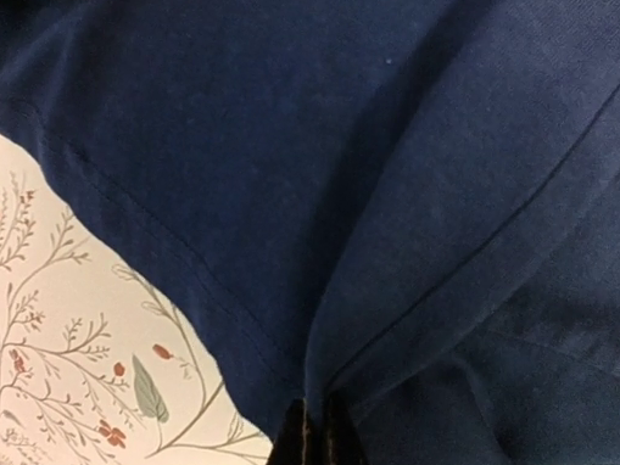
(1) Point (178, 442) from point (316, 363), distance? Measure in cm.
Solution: 9.7
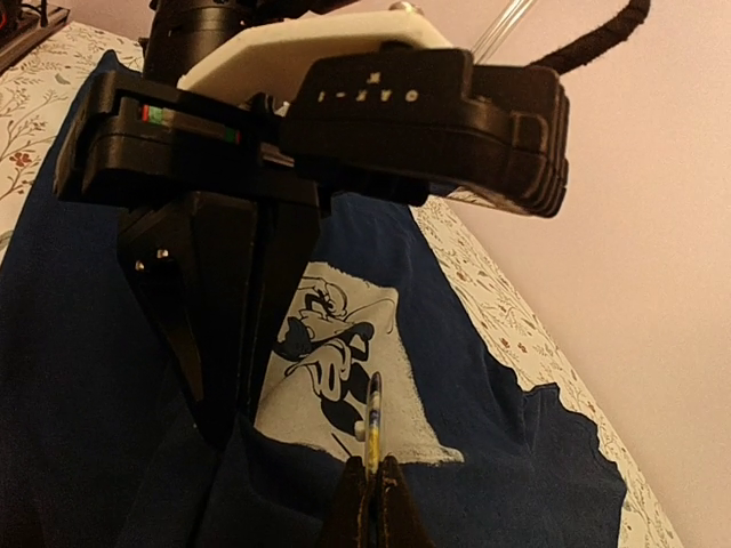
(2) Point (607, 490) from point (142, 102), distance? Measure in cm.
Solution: 44.8
